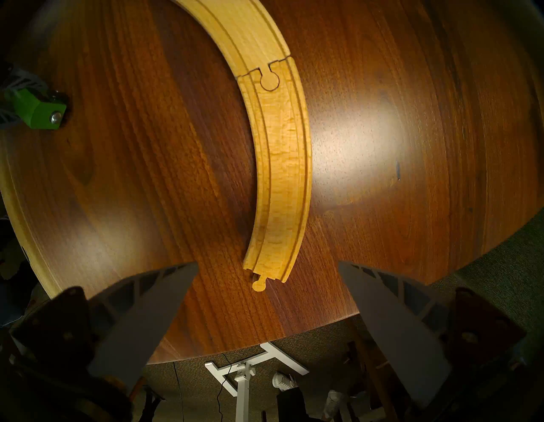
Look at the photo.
So how far away from us is point (144,287) in this picture?
=> 0.08 metres
Please tell me the depth of point (171,288) as seen from the camera.
=> 0.09 metres
What's the z-distance of point (161,121) from the camera?
=> 0.15 metres
Checking: how far is point (446,218) from my camera right now?
=> 0.18 metres
What is the distance between the camera and point (211,228)?
=> 0.17 metres
Depth reading at point (120,134)?
=> 0.15 metres
Depth reading at point (339,208)?
=> 0.17 metres
I need the actual distance from point (211,228) to point (446,218), not the on-screen one.
=> 0.22 metres
